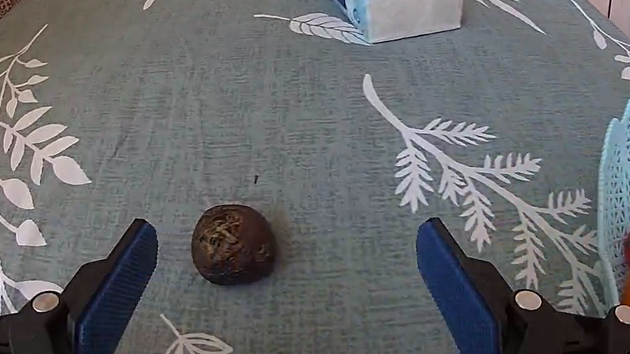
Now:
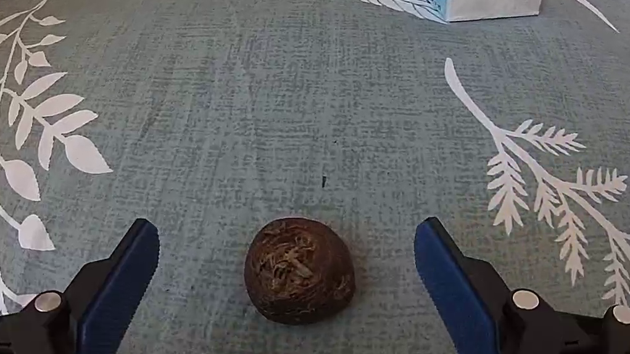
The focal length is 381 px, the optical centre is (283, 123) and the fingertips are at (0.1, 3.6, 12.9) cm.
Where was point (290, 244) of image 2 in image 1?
[222, 221]
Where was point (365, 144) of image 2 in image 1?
[291, 148]
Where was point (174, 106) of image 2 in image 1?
[139, 129]
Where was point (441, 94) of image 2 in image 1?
[358, 104]
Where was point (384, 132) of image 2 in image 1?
[307, 138]
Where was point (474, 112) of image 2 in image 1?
[386, 116]
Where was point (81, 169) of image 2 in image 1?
[67, 182]
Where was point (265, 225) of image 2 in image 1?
[206, 211]
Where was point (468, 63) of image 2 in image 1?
[385, 77]
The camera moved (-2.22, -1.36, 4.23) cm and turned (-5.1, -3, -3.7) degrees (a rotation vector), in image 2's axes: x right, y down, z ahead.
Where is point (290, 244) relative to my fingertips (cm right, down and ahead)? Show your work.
In image 1: (222, 221)
Lens distortion: small
Corrected for the turn = (222, 221) rotated by (5.1, 3, 3.7) degrees = (238, 182)
Shift in y = 182 - 244 = -62 px
Pixels from centre = 182 - 123 = 59 px
Depth = (focal length * move down - pixels from centre * move ahead) / shift = (381 * (-1.36) - 59 * 4.23) / (-62) = (-518.16 - 249.57) / (-62) = -767.73 / (-62) = 12.4 cm
Right of the camera ≈ 0.3 cm
Down from the camera ≈ 4.1 cm
From the fingertips = (right, down, depth) - fingertips = (0.3, 4.1, 12.4) - (0.1, 3.6, 12.9) = (0.2, 0.5, -0.5) cm
Between the fingers? yes
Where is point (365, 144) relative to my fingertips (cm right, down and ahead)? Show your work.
In image 1: (291, 148)
Lens distortion: small
Corrected for the turn = (291, 148) rotated by (5.1, 3, 3.7) degrees = (310, 115)
Shift in x = 310 - 365 = -55 px
Pixels from centre = 310 - 283 = 27 px
Depth = (focal length * move right - pixels from centre * move ahead) / shift = (381 * (-2.22) - 27 * 4.23) / (-55) = (-845.82 - 114.21) / (-55) = -960.03 / (-55) = 17.5 cm
Right of the camera = (x - centre x) * depth / focal length = (365 - 283) * 17.5 / 381 = 3.8 cm
Down from the camera = (y - centre y) * depth / focal length = (144 - 123) * 17.5 / 381 = 1.0 cm
From the fingertips = (right, down, depth) - fingertips = (3.8, 1.0, 17.5) - (0.1, 3.6, 12.9) = (3.7, -2.6, 4.6) cm
Between the fingers? no
